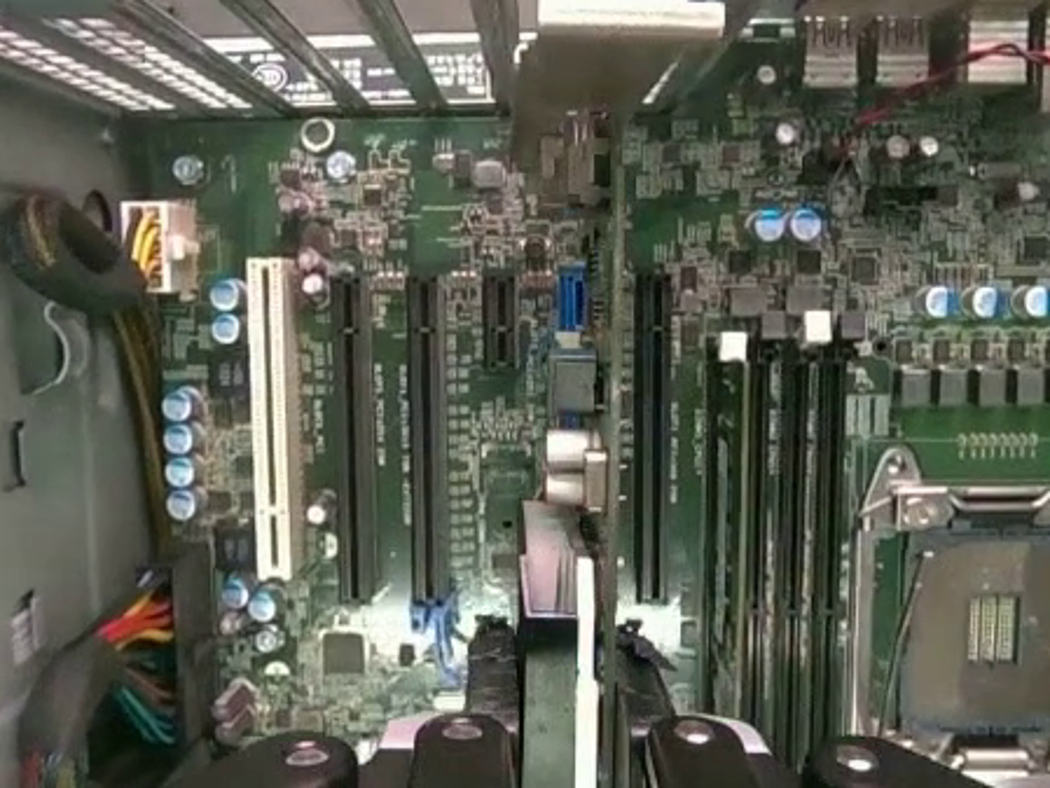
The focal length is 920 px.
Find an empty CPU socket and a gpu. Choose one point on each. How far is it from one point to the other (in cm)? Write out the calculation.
Empty CPU socket: at (999, 609), depth ≈ 25.4 cm
Gpu: at (555, 609), depth ≈ 13.3 cm
Offset across the image ≈ 13.3 cm
Depth offset = 25.4 − 13.3 = 12.1 cm
Straight-line distance = √(offset across the image² + depth offset²) = √(13.3² + 12.1²) = 18.0 cm
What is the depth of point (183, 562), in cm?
24.2
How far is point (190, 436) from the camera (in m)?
0.249
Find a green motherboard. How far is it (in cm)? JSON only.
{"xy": [475, 270], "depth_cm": 25.1}
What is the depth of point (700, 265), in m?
0.249
